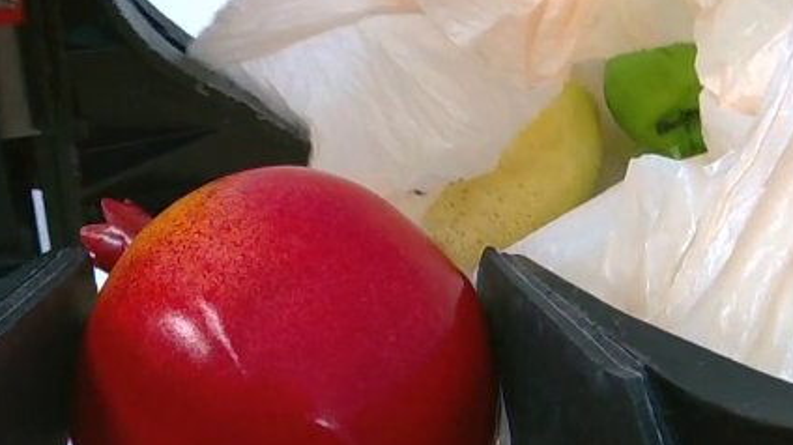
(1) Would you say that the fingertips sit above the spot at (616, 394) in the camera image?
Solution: yes
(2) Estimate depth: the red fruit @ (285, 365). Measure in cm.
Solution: 10.3
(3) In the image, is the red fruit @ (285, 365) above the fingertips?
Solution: no
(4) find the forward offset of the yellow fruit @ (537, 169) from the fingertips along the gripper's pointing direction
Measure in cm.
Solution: 9.2
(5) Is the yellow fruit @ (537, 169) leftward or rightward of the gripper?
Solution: right
